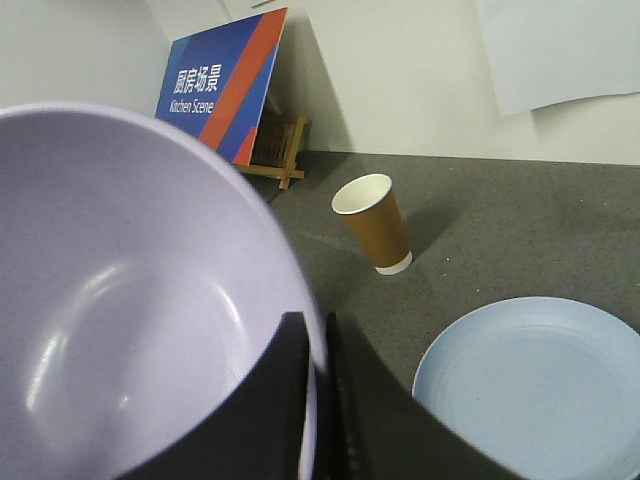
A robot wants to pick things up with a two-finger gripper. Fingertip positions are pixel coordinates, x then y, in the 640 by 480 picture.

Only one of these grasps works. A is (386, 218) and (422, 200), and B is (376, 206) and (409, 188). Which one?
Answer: B

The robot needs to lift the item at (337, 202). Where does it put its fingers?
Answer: [[340, 234], [403, 212]]

